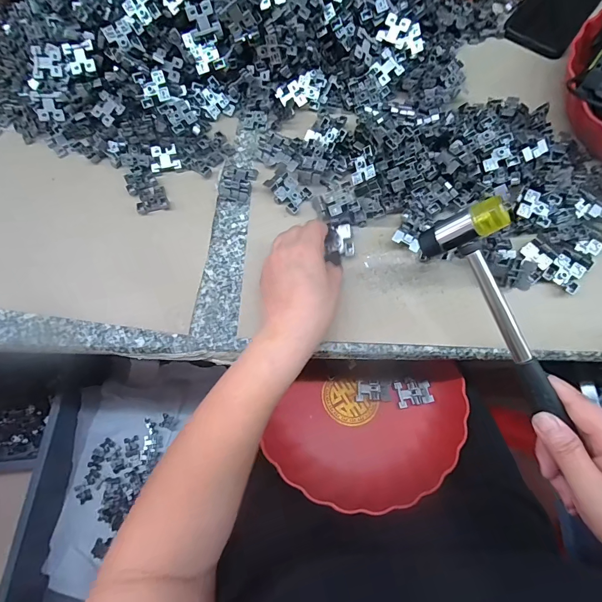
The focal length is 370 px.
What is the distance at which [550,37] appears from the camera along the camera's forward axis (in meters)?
0.526

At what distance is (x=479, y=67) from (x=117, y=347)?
53.6 centimetres

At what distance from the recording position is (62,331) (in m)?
0.359

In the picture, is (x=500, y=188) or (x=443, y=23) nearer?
(x=500, y=188)

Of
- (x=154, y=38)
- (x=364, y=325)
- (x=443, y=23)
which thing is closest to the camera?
(x=364, y=325)

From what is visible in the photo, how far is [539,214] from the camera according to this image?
14.11 inches

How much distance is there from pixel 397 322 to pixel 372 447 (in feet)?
0.574

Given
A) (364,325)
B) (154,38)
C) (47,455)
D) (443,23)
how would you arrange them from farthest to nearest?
1. (47,455)
2. (443,23)
3. (154,38)
4. (364,325)

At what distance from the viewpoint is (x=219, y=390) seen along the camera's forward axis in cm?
29.0

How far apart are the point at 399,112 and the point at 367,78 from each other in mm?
67

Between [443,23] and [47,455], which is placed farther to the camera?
[47,455]

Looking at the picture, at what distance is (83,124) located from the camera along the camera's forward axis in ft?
1.359

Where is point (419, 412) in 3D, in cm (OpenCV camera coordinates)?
(14.6, 13.7, 45.2)

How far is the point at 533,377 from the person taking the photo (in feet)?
0.900

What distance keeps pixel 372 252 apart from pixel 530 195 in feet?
0.537

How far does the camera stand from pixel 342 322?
0.355 m

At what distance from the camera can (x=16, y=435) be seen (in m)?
1.052

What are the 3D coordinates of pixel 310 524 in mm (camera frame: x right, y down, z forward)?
(9, 209, 342)

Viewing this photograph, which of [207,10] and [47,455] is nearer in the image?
[207,10]

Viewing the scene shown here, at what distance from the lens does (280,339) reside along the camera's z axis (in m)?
0.284

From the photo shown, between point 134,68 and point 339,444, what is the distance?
46.5cm

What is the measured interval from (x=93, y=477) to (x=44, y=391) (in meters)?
0.316

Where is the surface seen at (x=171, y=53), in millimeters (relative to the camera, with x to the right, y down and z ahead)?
(-140, -267, 395)
